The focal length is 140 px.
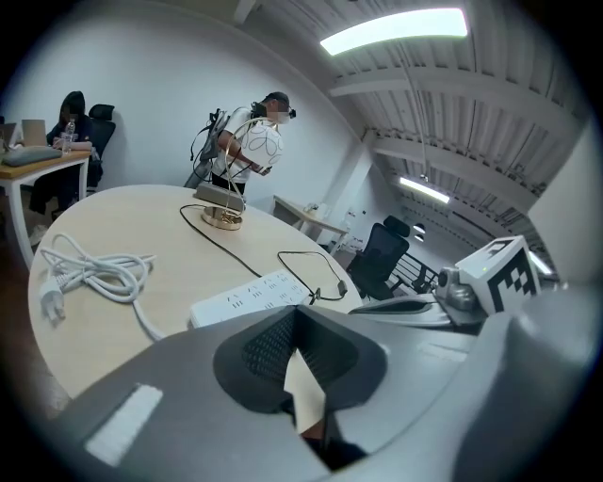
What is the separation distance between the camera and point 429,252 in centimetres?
412.3

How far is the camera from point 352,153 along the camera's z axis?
2.821 metres

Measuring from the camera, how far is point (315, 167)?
2458mm

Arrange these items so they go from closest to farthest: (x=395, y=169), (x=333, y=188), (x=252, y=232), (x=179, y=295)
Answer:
(x=179, y=295) < (x=252, y=232) < (x=333, y=188) < (x=395, y=169)

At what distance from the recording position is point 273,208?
2321 mm

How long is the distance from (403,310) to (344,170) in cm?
332.4

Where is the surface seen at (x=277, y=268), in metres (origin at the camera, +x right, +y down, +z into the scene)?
(-0.062, 0.080, 0.372)

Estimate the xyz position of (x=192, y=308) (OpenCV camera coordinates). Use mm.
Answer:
(-132, 85, 139)

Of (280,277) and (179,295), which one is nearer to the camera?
(179,295)

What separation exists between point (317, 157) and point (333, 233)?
1.872 metres

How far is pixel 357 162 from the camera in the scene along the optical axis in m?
2.741

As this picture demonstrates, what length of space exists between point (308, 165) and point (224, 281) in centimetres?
253.8

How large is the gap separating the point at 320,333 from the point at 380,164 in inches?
186.36

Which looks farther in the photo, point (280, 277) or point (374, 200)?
point (374, 200)

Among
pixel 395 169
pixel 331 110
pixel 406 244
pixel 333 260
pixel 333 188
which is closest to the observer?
pixel 333 260

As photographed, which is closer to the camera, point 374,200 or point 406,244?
point 406,244

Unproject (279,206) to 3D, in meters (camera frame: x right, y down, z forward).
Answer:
(-0.343, -0.518, 2.219)

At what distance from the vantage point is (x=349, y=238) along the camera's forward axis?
434.7cm

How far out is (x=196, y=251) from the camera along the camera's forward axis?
0.270m

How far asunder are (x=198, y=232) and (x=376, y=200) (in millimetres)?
5103

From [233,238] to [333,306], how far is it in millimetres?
336

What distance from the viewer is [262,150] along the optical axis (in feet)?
1.149

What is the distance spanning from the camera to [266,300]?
214 millimetres
